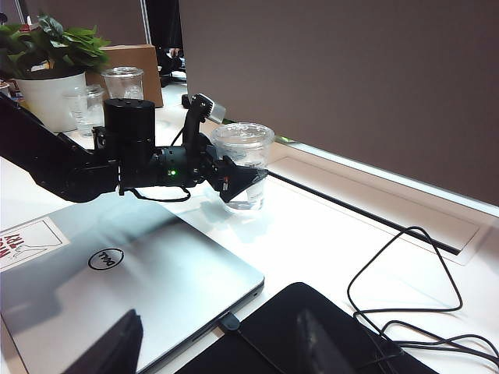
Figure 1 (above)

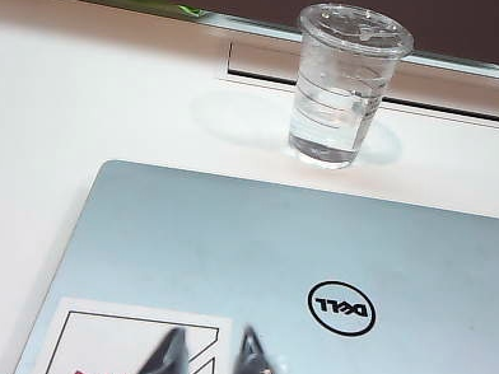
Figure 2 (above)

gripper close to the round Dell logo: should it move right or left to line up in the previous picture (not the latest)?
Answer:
left
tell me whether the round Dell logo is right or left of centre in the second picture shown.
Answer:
right
